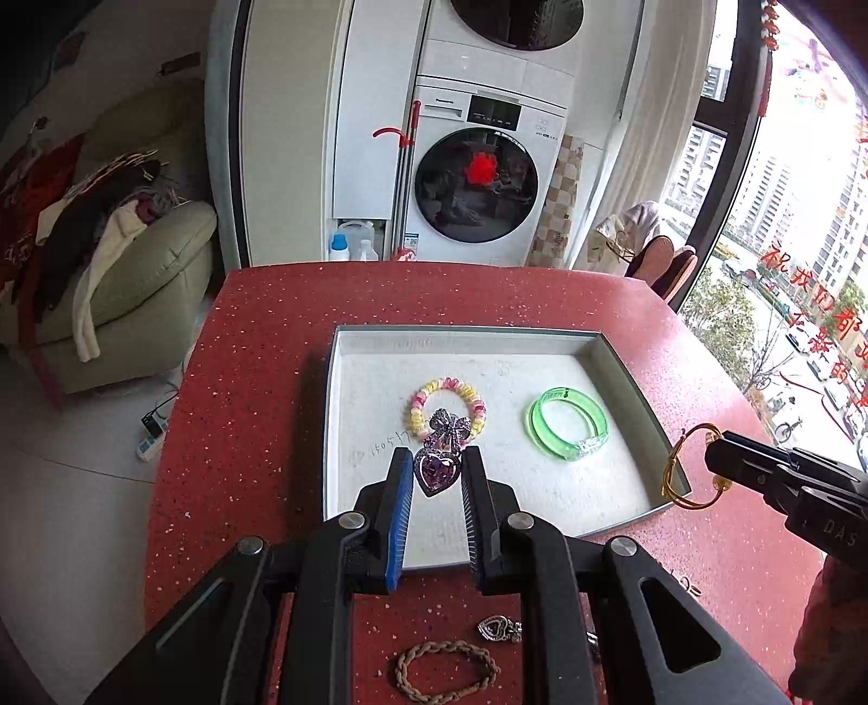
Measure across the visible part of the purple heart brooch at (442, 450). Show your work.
Actual size ~ 3.7 cm
Opposite edges: (426, 495), (456, 415)
Size in the image = sqrt((456 - 426)**2 + (495 - 415)**2) = 85 px
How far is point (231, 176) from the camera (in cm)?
73.6
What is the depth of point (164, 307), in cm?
64.5
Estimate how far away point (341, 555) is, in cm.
6.5
